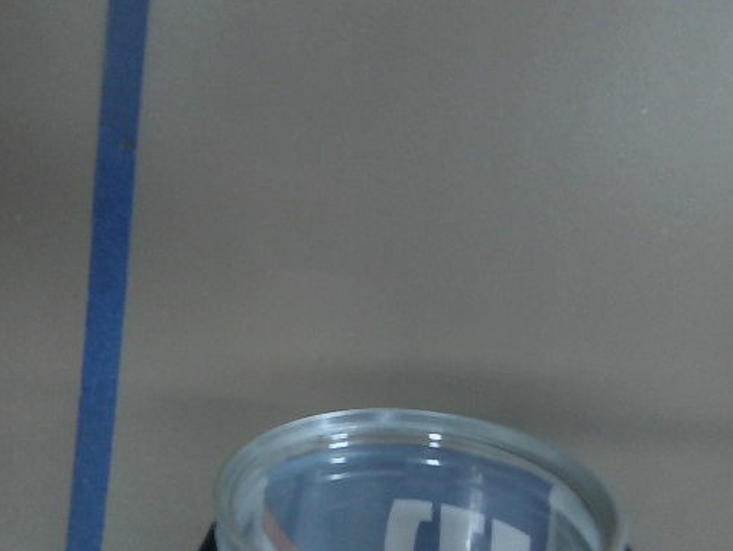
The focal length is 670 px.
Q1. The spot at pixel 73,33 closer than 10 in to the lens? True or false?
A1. true

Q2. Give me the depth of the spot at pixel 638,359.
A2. 9 in

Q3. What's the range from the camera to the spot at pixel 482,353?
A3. 8 in

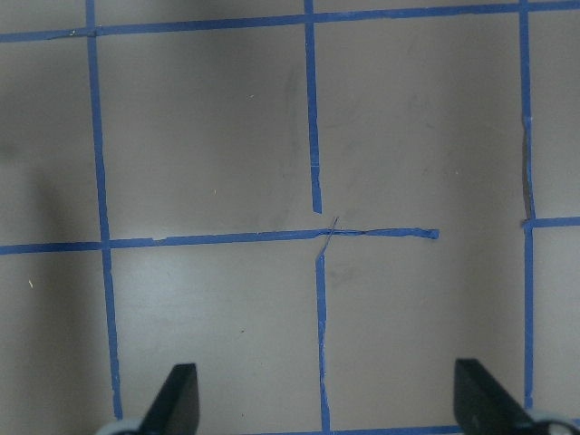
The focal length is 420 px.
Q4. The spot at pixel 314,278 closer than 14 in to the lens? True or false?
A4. false

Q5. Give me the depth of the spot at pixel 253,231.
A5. 19 in

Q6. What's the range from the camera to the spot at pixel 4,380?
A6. 20 in

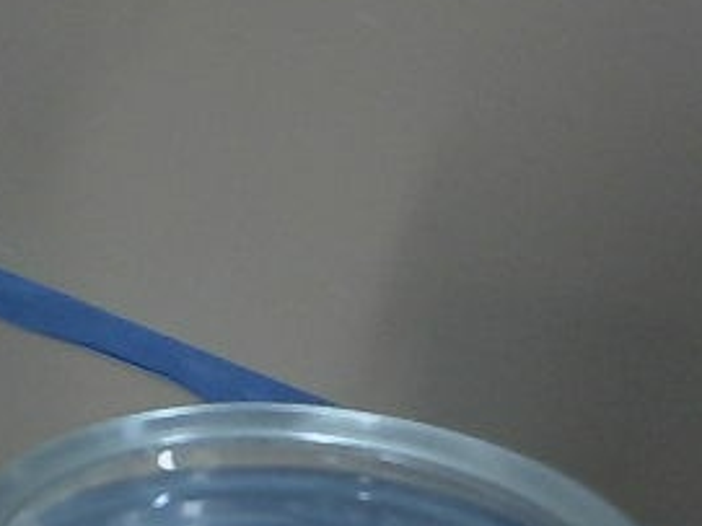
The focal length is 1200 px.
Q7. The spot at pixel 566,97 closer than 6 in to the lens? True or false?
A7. false

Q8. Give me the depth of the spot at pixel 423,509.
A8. 7 in

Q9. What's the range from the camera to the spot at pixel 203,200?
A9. 10 in

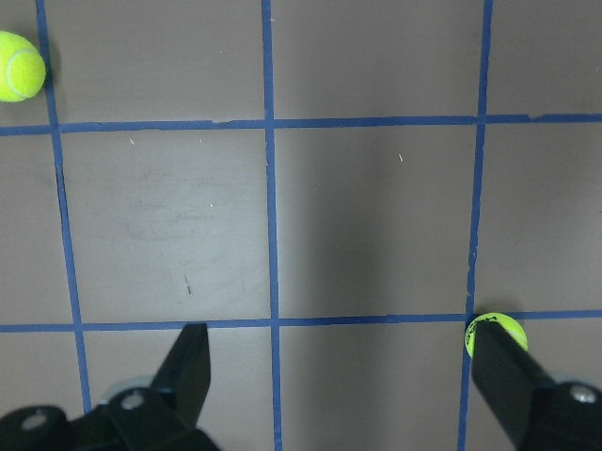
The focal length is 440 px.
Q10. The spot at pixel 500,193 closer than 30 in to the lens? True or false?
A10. true

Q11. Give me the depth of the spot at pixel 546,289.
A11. 21 in

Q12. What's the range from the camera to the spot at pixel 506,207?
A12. 20 in

